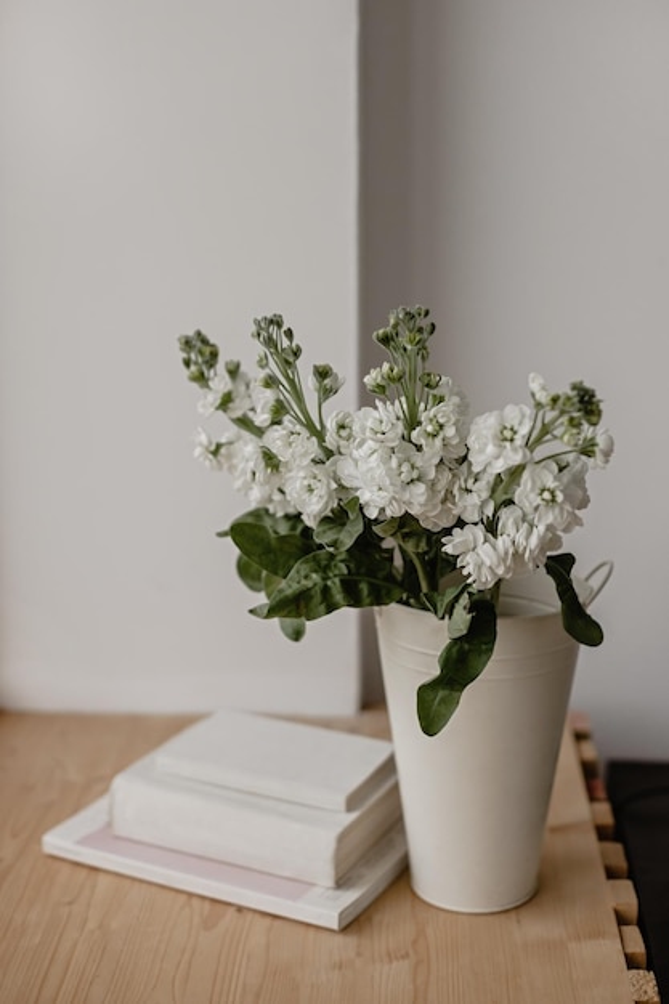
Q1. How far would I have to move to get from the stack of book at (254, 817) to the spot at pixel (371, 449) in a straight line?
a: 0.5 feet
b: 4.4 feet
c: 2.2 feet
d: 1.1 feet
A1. d

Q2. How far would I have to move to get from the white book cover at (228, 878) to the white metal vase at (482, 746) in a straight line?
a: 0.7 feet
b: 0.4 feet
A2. a

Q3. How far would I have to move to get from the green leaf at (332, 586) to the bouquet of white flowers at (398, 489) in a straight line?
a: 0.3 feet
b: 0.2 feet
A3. a

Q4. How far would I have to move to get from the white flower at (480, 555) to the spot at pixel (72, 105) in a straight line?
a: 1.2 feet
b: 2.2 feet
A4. b

